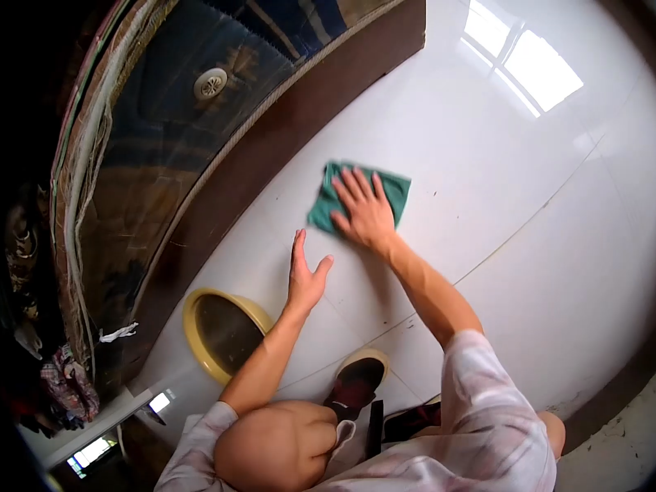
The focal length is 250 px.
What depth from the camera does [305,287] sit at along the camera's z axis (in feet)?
1.371

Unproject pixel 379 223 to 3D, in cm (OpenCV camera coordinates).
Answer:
(10.1, -4.5, 48.7)

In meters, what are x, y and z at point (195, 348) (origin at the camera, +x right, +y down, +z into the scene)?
(-0.422, 0.321, 0.664)

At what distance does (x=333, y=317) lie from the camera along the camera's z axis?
605 millimetres

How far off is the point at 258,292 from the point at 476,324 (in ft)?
1.660

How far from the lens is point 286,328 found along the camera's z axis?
1.277ft

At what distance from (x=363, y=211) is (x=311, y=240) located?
14.9cm

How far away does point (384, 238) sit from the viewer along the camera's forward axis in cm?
47.0

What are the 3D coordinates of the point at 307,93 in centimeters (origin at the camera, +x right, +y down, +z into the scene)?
(-4.4, -29.0, 41.8)

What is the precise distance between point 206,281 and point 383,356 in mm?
549

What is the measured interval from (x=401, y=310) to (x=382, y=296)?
55 mm

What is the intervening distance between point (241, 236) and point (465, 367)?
58.4 cm

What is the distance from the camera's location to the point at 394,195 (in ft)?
1.638

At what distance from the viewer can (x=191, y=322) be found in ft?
2.128

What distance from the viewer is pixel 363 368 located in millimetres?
568

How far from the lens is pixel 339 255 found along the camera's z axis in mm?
573

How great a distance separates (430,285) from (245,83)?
1.285ft

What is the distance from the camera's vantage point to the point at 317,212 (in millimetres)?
561
